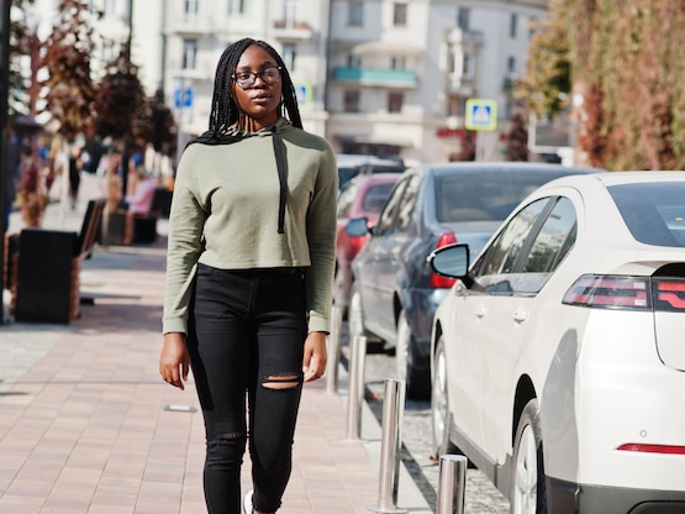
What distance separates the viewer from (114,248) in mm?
27000

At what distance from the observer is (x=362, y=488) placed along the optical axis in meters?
7.34

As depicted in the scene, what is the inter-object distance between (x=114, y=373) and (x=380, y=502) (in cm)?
440

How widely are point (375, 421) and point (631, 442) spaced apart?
15.1 feet

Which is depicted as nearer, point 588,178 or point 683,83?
point 588,178

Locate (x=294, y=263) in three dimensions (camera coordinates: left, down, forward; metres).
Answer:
(0.15, 0.02, 4.88)

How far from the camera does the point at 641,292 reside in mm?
4961

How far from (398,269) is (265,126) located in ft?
19.5

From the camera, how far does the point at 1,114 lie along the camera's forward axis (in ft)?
42.7

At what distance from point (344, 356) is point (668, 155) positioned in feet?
40.6

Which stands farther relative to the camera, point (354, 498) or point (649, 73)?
point (649, 73)

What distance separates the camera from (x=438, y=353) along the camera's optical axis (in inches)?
328

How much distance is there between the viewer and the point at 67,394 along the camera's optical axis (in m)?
9.67

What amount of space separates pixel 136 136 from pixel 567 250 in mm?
32469

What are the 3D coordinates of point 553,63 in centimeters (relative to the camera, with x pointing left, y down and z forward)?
(-556, -509, 4133)

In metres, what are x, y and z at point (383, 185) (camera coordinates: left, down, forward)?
(-0.43, -0.75, 16.57)

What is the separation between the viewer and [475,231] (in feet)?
32.8

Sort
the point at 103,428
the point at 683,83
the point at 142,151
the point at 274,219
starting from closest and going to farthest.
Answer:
the point at 274,219, the point at 103,428, the point at 683,83, the point at 142,151

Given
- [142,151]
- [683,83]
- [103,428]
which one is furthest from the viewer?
[142,151]

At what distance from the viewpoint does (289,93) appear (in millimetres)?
5100

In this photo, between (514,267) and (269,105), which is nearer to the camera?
(269,105)

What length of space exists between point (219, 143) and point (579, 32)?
1095 inches

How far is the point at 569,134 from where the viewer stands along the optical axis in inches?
1467
